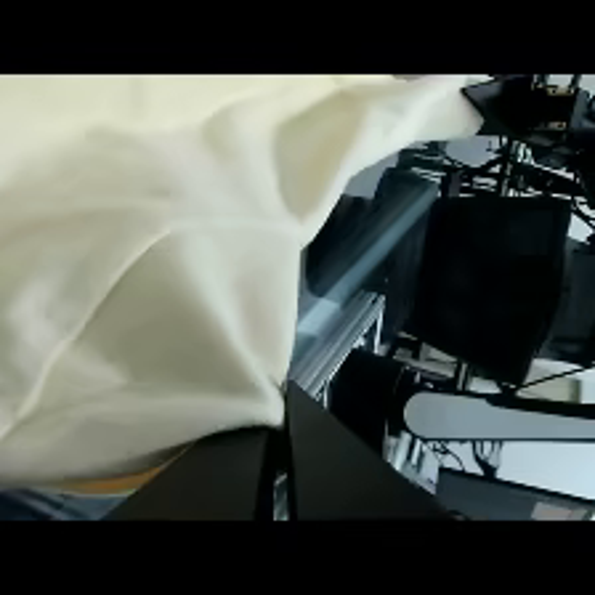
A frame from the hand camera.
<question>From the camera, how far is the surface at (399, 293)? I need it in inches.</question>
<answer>Around 44.2 in.</answer>
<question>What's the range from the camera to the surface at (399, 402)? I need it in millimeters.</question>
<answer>Around 737 mm.</answer>
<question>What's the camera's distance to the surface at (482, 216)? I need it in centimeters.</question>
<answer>Around 162.7 cm.</answer>
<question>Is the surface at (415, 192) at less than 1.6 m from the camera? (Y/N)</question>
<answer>Y.</answer>
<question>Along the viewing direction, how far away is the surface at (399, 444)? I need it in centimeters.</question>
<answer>Around 78.8 cm.</answer>
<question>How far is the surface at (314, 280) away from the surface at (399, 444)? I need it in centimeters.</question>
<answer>Around 24.7 cm.</answer>
